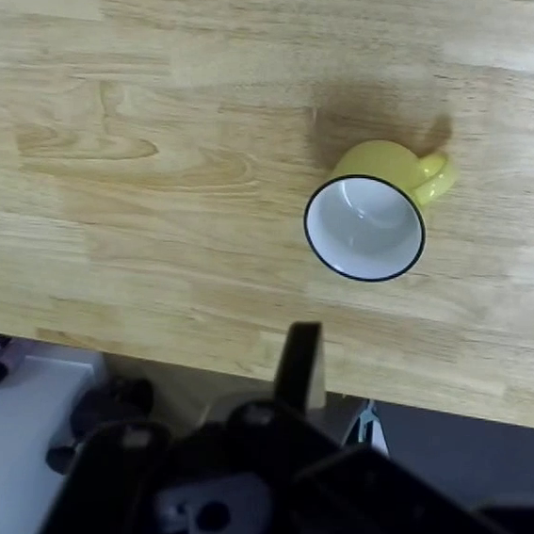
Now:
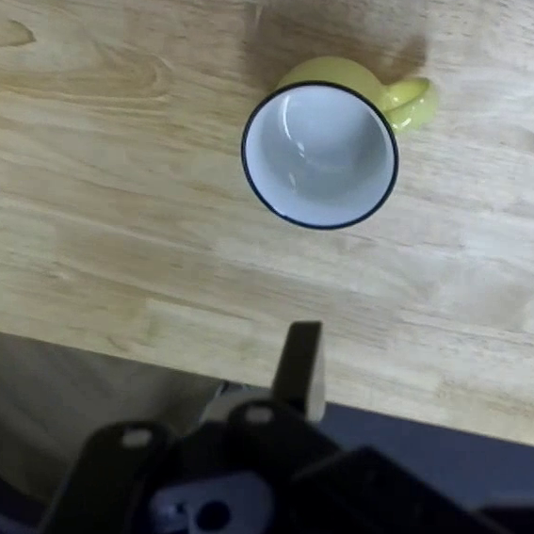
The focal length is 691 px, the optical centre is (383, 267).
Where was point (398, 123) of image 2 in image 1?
[425, 195]
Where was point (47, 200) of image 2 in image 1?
[180, 263]
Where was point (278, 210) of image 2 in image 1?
[336, 268]
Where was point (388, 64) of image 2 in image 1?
[421, 140]
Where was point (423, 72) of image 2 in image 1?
[450, 144]
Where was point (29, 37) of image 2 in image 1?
[154, 149]
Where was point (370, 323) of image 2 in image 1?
[439, 343]
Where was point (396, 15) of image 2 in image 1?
[423, 102]
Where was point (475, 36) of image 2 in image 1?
[489, 110]
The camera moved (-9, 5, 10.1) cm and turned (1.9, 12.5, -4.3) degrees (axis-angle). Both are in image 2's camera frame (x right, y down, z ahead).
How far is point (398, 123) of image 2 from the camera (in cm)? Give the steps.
Same point in image 1: (425, 195)
Lens distortion: small
Without the rotation = (425, 195) rotated by (-1.9, -12.5, 4.3) degrees = (278, 215)
Parallax in x = 278 - 398 = -120 px
Pixels from centre = 278 - 383 = -105 px
Depth = (focal length × move right - pixels from centre × move ahead) / parallax = (691 × (-9) - (-105) × 10.1) / (-120) = (-6219 - (-1060.5)) / (-120) = -5158.5 / (-120) = 43.0 cm
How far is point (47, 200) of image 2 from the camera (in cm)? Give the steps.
Same point in image 1: (180, 263)
Lens distortion: small
Without the rotation = (180, 263) rotated by (-1.9, -12.5, 4.3) degrees = (2, 264)
Parallax in y = 264 - 200 = 64 px
Pixels from centre = 264 - 267 = -3 px
Depth = (focal length × move down - pixels from centre × move ahead) / parallax = (691 × 5 - (-3) × 10.1) / 64 = (3455 - (-30.3)) / 64 = 3485.3 / 64 = 54.5 cm
